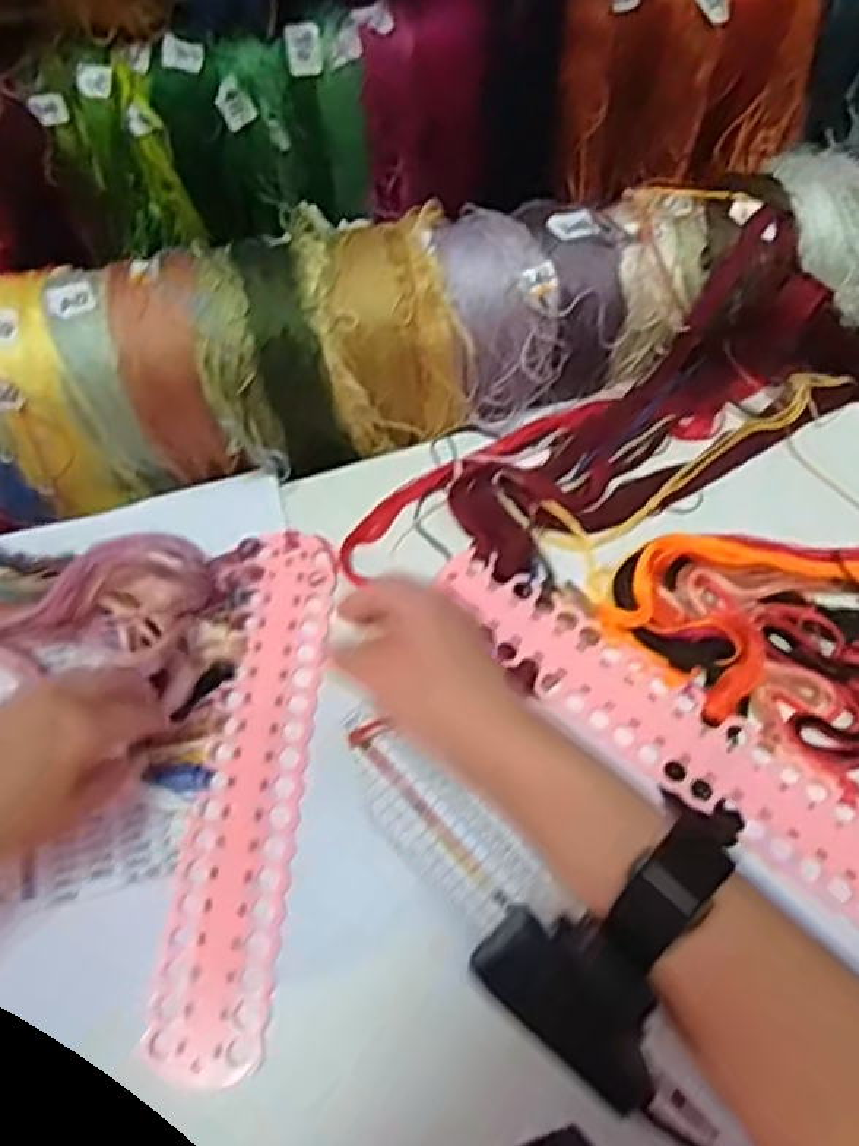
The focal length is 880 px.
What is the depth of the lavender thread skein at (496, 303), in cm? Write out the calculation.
Edge pixels: (480, 207), (525, 410)
Real span ≈ 13.4 cm
Span in the image = √((525 - 480)² + (410 - 207)²) = 208 px
Distance from the camera = focal length × real span / span in the image = 880 × 13.4 / 208 = 56.7 cm
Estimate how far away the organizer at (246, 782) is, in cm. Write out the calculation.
Edge pixels: (293, 531), (195, 1088)
Real span ≈ 30.6 cm
Span in the image = √((293 - 195)² + (1088 - 531)²) = 566 px
Distance from the camera = focal length × real span / span in the image = 880 × 30.6 / 566 = 47.6 cm
